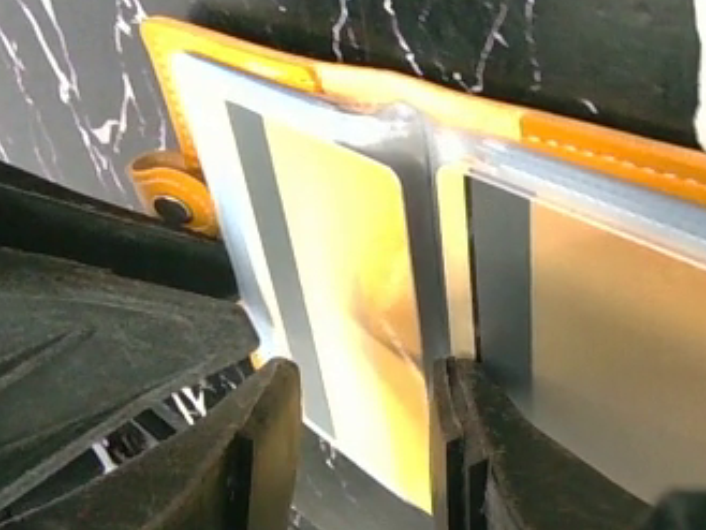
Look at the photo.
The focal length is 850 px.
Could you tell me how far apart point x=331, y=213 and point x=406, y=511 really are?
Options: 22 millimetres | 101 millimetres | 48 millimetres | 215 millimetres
101 millimetres
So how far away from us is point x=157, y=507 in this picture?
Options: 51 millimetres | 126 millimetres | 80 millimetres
80 millimetres
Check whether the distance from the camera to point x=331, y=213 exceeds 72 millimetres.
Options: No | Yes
Yes
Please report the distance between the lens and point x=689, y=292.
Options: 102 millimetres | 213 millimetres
102 millimetres
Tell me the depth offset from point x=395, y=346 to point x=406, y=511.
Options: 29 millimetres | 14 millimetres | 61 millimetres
61 millimetres
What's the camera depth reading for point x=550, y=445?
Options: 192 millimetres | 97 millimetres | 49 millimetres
97 millimetres
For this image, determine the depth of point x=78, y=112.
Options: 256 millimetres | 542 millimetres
256 millimetres
